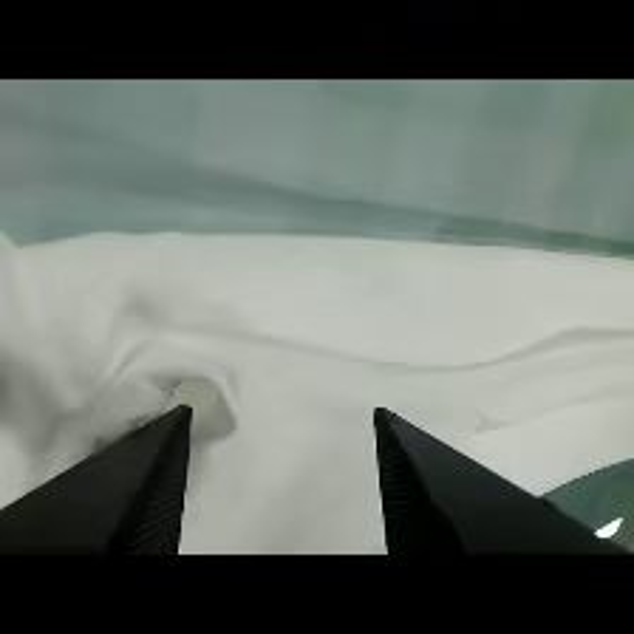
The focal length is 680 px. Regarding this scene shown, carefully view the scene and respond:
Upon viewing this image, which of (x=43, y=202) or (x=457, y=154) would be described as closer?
(x=43, y=202)

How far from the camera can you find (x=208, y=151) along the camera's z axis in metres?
0.19

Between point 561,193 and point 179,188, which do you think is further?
point 561,193

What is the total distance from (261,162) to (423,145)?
0.07 m

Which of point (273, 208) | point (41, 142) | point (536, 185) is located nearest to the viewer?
point (41, 142)

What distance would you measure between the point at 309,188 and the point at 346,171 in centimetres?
1.6

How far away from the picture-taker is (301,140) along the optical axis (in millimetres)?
205

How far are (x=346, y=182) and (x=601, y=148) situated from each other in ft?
0.53

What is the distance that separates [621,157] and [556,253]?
2.27 inches

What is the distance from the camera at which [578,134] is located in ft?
0.99

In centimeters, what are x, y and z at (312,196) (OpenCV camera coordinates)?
(0.5, -4.2, 21.6)

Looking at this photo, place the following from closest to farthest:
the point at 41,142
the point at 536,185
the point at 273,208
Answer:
the point at 41,142, the point at 273,208, the point at 536,185

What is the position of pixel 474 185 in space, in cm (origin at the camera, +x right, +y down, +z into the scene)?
(7.0, -5.6, 26.7)

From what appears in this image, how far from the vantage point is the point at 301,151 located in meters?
0.21

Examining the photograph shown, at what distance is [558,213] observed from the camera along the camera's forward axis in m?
0.32

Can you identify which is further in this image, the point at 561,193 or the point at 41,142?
the point at 561,193

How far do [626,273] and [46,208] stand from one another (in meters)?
0.33

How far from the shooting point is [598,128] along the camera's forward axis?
0.31 m

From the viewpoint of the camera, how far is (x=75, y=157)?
6.40 inches

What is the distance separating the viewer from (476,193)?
0.887 ft

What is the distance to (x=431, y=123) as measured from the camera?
23.8 cm

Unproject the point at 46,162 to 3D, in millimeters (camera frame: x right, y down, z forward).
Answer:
(-58, -39, 159)
